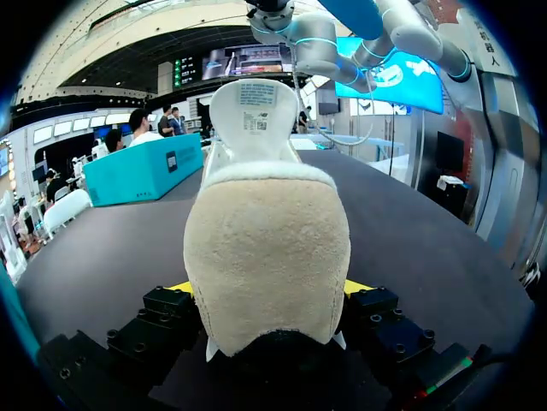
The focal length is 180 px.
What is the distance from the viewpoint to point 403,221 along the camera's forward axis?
0.24 metres

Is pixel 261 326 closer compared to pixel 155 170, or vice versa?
pixel 261 326

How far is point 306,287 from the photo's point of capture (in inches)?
2.19

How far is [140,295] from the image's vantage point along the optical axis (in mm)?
131

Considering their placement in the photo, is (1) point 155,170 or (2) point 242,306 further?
(1) point 155,170

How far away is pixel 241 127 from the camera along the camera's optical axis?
5.13 inches

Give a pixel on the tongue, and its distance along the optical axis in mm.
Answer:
[255, 112], 125 mm

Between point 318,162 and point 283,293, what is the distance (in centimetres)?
63.7

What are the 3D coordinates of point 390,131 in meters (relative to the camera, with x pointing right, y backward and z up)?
(2.367, -2.799, 1.563)

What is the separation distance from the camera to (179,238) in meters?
0.23

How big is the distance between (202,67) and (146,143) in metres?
7.21

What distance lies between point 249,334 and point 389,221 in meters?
0.27

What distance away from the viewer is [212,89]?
5.51 m

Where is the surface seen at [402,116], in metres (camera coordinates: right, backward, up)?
(2.335, -2.266, 1.650)

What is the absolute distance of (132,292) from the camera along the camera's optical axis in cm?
13.2

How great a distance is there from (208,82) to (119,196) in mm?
7081

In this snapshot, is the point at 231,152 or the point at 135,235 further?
the point at 135,235

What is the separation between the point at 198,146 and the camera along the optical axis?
62.9 centimetres
